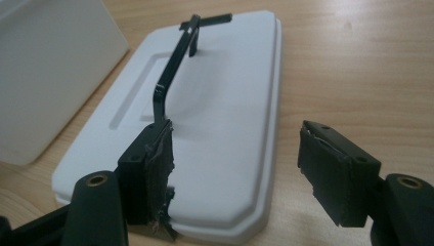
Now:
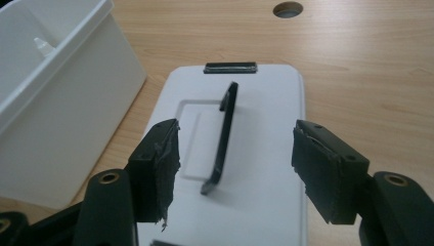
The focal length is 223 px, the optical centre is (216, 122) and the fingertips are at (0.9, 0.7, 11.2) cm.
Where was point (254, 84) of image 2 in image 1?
[227, 31]
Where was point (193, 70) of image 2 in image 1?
[169, 29]
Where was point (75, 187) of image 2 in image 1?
[40, 145]
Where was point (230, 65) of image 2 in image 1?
[206, 19]
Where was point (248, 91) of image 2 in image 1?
[220, 37]
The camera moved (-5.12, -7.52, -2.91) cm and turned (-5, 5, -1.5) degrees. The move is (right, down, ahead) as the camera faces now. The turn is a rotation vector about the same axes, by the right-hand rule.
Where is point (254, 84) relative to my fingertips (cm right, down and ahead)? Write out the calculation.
Match in image 1: (227, 31)
Lens distortion: small
Corrected for the turn = (227, 31) rotated by (5, -5, 1.5) degrees = (210, 8)
Parallax in y = 8 − 84 = -76 px
Pixels from centre = 8 − 122 = -114 px
Depth = (focal length × move down − pixels from centre × move ahead) ÷ parallax = (223 × (-7.52) − (-114) × (-2.91)) ÷ (-76) = (-1676.96 − 331.74) ÷ (-76) = -2008.7 ÷ (-76) = 26.4 cm
Right of the camera = (x − centre x) × depth ÷ focal length = (254 − 216) × 26.4 ÷ 223 = 4.5 cm
Down from the camera = (y − centre y) × depth ÷ focal length = (84 − 122) × 26.4 ÷ 223 = -4.5 cm
Offset = (right, down, depth) − fingertips = (4.5, -4.5, 26.4) − (0.9, 0.7, 11.2) = (3.6, -5.2, 15.2) cm
Is that point where the fingertips would close? no
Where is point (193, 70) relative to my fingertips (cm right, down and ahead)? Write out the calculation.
Match in image 1: (169, 29)
Lens distortion: small
Corrected for the turn = (169, 29) rotated by (5, -5, 1.5) degrees = (149, 1)
Parallax in y = 1 − 70 = -69 px
Pixels from centre = 1 − 122 = -121 px
Depth = (focal length × move down − pixels from centre × move ahead) ÷ parallax = (223 × (-7.52) − (-121) × (-2.91)) ÷ (-69) = (-1676.96 − 352.11) ÷ (-69) = -2029.07 ÷ (-69) = 29.4 cm
Right of the camera = (x − centre x) × depth ÷ focal length = (193 − 216) × 29.4 ÷ 223 = -3.0 cm
Down from the camera = (y − centre y) × depth ÷ focal length = (70 − 122) × 29.4 ÷ 223 = -6.9 cm
Offset = (right, down, depth) − fingertips = (-3.0, -6.9, 29.4) − (0.9, 0.7, 11.2) = (-3.9, -7.6, 18.2) cm
Is that point where the fingertips would close? no
